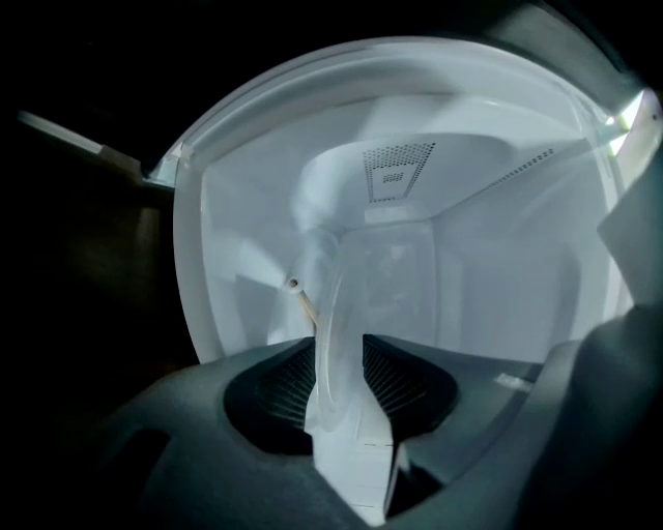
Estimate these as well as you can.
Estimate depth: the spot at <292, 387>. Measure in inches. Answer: Estimated at 2.7 in.
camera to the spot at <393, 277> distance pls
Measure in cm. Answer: The spot at <393, 277> sits about 26.8 cm away.
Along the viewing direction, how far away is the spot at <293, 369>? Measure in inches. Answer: 2.8 in from the camera.
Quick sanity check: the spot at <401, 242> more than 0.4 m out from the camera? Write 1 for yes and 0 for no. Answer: 0
